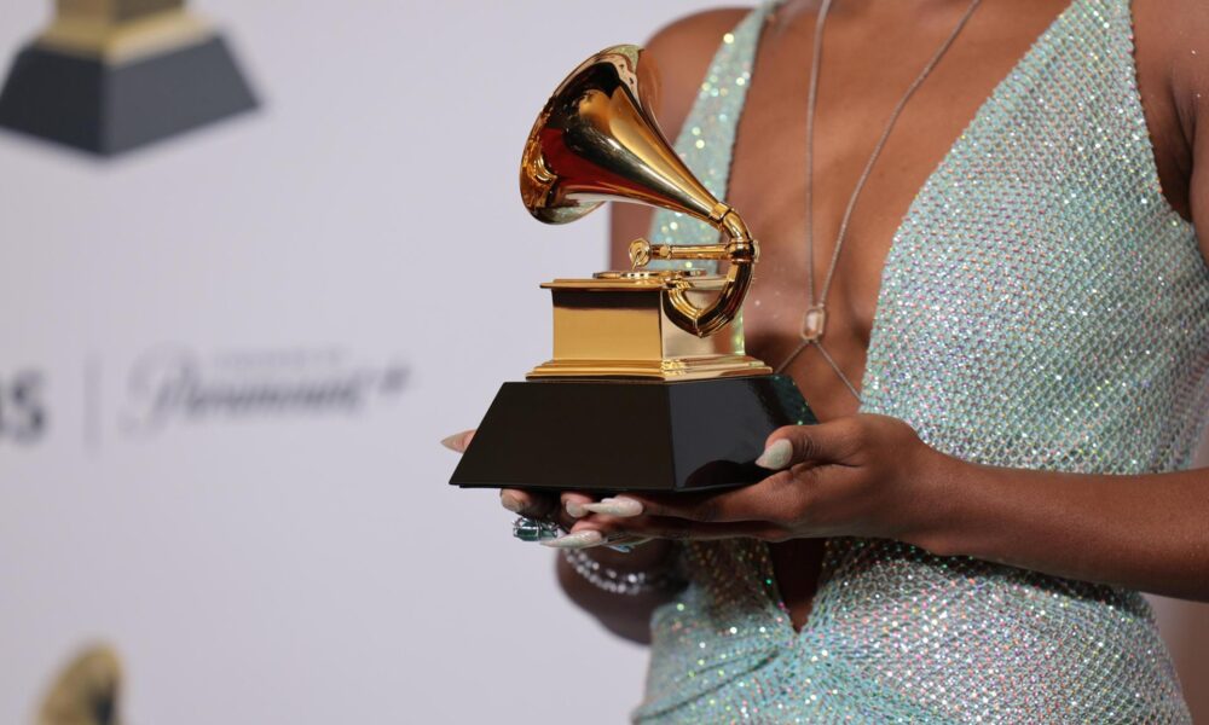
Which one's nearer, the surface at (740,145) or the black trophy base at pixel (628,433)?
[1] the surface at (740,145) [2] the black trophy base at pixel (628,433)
2

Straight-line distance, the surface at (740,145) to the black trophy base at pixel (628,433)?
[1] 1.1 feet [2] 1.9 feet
1

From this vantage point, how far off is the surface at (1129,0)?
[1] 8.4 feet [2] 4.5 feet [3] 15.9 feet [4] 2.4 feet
2

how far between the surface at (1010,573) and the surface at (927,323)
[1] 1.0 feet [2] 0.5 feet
2

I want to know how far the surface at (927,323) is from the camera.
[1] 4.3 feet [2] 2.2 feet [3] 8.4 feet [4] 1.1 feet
1

